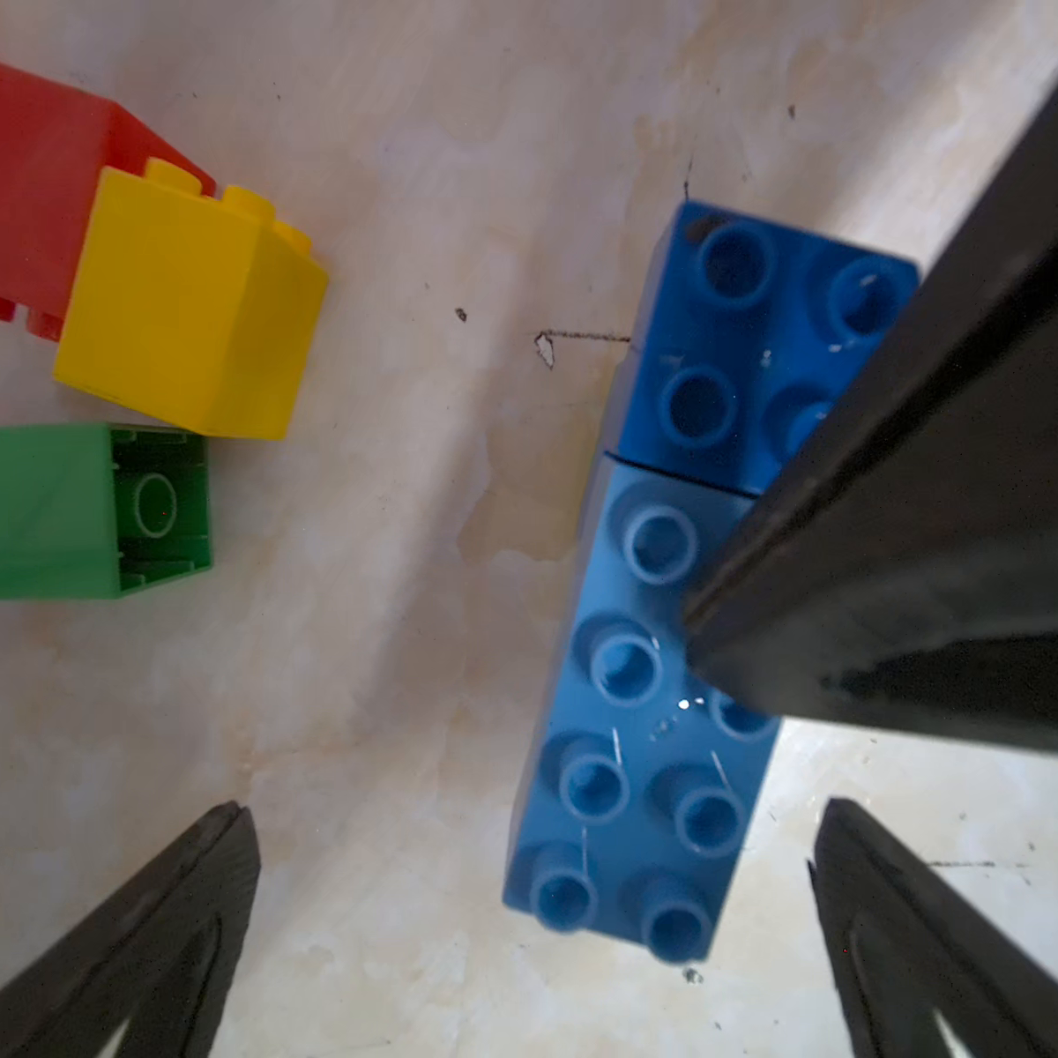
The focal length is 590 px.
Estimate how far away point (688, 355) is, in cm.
7.8
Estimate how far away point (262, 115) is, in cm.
13.6
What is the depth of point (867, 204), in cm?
12.9
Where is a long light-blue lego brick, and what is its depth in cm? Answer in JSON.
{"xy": [650, 755], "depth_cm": 8.2}
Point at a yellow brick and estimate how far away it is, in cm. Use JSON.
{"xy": [197, 295], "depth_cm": 10.8}
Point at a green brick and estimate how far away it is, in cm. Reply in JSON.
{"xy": [33, 494], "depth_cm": 11.3}
